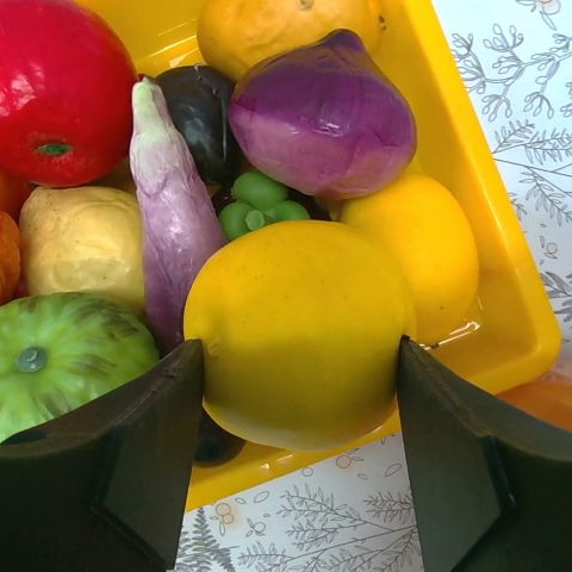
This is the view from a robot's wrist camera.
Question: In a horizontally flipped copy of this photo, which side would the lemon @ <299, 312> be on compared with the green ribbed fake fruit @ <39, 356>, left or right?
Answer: Left

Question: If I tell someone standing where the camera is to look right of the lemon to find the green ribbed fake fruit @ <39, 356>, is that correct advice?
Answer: No

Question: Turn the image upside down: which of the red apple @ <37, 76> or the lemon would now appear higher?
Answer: The lemon

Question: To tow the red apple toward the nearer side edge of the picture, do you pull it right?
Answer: No

